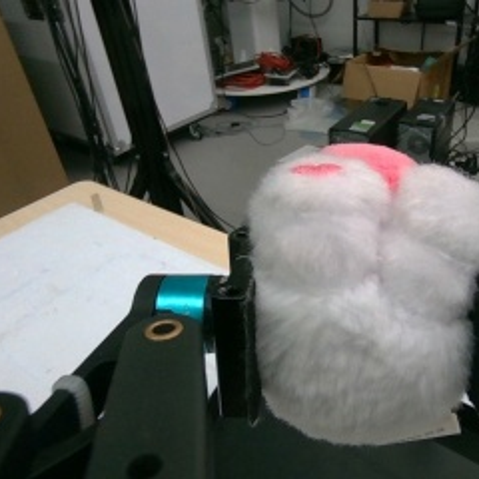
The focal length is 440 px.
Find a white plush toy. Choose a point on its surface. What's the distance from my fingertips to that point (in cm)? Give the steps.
Where the fingertips would meet: at (339, 264), depth ≈ 11.2 cm
White plush toy: at (368, 300), depth ≈ 8.0 cm
Forward = object depth − fingertip depth = 8.0 − 11.2 = -3.2 cm
Right of the fingertips ≈ 0.3 cm
Down from the fingertips ≈ 0.5 cm
Total distance = √(forward² + right² + down²) = √((-3.2)² + 0.3² + 0.5²) = 3.3 cm
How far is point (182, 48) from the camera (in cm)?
231.0
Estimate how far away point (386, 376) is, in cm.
7.9
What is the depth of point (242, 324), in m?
0.079
